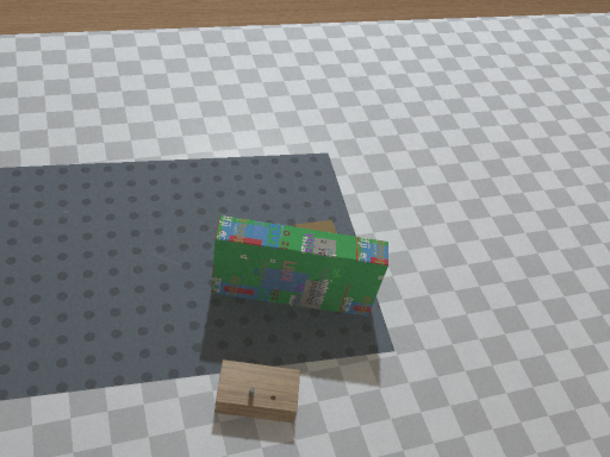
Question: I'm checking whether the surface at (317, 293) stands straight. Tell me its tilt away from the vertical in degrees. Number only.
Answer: 0

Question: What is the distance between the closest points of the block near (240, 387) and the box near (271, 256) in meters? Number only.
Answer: 0.076

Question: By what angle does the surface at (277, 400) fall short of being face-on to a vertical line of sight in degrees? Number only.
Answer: 4

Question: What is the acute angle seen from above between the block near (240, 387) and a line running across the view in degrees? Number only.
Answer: 4

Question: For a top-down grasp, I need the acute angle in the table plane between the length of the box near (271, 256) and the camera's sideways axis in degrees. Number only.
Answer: 4

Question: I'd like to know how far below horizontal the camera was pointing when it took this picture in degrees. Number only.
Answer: 49

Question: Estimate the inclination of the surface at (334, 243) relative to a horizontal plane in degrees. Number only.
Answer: 0

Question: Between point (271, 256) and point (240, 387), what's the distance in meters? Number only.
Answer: 0.111

